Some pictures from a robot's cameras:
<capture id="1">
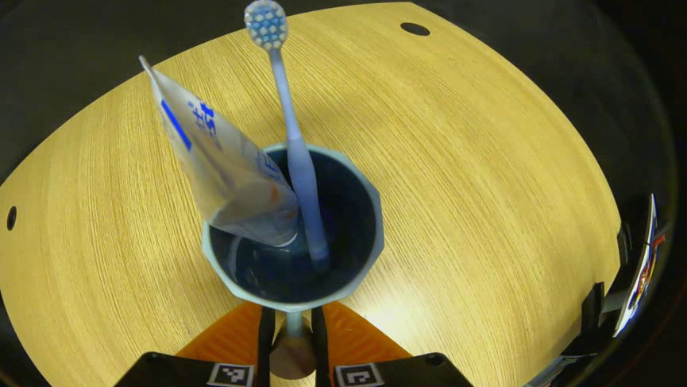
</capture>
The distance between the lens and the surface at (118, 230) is 0.206 m.
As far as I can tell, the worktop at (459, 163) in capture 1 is 0.274 m from the camera.
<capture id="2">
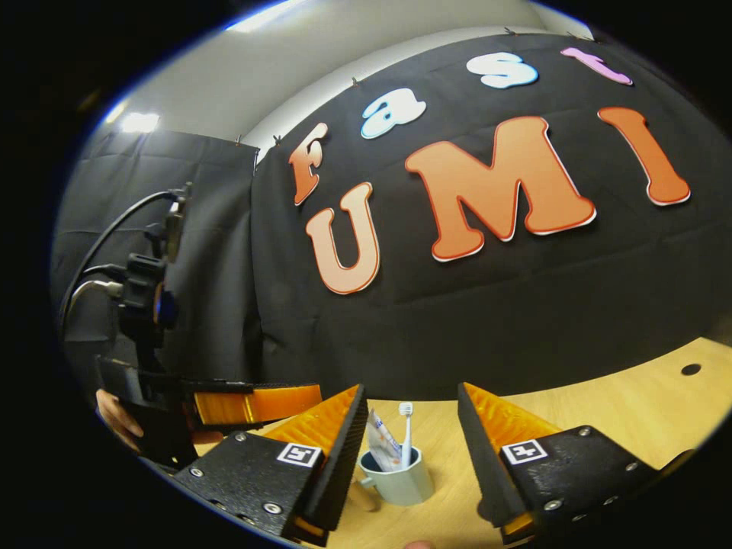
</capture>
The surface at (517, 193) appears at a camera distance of 0.399 m.
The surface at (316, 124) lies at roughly 0.894 m from the camera.
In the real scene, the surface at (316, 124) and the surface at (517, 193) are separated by 0.936 m, point to point.
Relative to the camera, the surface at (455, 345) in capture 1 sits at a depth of 0.201 m.
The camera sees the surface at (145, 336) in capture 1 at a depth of 0.169 m.
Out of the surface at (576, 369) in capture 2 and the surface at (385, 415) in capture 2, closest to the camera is the surface at (576, 369) in capture 2.
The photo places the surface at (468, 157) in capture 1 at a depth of 0.280 m.
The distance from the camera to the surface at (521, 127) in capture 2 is 0.367 m.
